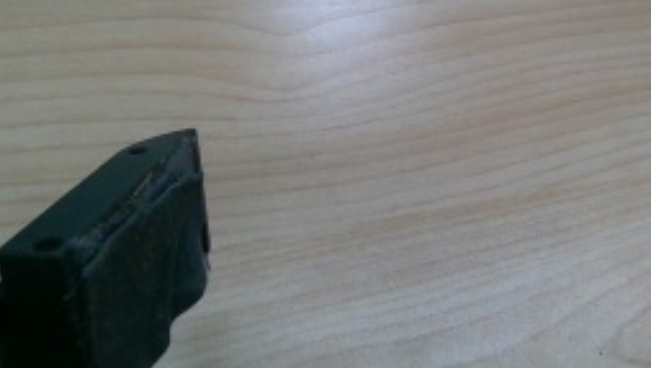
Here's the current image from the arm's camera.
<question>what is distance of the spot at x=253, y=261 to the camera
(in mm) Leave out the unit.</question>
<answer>129</answer>
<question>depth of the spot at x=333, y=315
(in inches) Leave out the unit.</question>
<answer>4.8</answer>
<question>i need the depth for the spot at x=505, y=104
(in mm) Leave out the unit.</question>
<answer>166</answer>
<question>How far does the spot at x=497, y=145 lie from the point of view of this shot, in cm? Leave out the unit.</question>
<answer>15.5</answer>
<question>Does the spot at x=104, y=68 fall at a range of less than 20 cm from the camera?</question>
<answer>Yes.</answer>
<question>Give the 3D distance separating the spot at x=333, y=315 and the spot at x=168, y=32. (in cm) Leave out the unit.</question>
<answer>10.2</answer>
